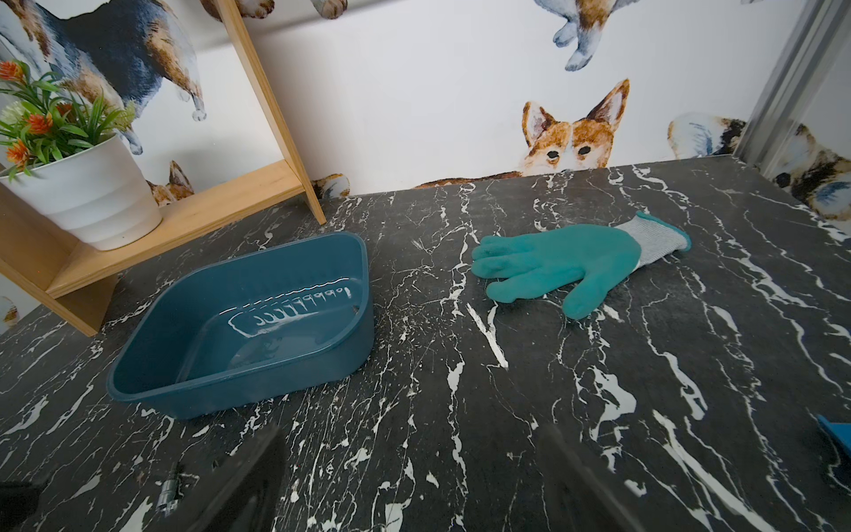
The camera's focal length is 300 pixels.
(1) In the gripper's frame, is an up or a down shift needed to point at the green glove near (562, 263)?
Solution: You'd move down.
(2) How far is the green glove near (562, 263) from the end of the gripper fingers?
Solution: 284 millimeters from the fingertips.
